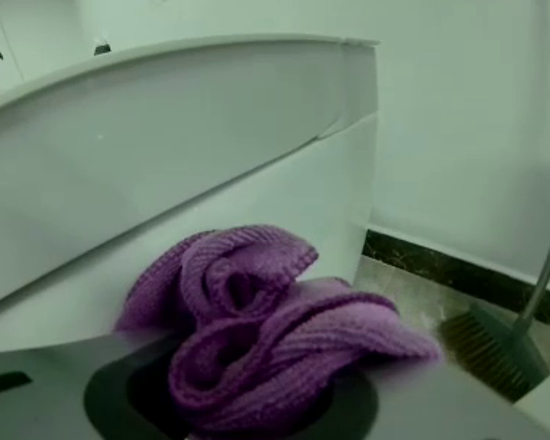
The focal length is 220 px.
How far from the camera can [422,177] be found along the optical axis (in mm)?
470

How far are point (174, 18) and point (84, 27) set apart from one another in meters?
1.90

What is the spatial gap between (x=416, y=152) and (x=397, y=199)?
12.4 centimetres

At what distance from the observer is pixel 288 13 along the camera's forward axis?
43.5 centimetres

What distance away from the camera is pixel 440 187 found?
45.4 cm

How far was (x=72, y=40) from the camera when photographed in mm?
1360

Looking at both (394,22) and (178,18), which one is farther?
(178,18)

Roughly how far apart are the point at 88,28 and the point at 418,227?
9.096ft

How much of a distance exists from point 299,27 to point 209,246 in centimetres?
60.5

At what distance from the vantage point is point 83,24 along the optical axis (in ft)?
4.08

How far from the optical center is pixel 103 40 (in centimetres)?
108.5

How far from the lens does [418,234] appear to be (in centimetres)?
53.2

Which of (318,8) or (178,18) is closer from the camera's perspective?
(318,8)

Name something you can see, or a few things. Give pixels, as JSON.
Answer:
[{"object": "broom", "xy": [494, 350]}, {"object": "bunched purple cloth", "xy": [259, 336]}]

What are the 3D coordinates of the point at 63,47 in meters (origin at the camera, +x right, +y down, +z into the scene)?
(-2.184, -1.871, 1.335)

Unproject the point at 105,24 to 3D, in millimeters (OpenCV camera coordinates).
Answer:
(-1180, -1449, 989)

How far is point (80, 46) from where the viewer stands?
1.44 meters

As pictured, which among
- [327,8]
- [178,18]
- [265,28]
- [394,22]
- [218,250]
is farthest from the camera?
[178,18]
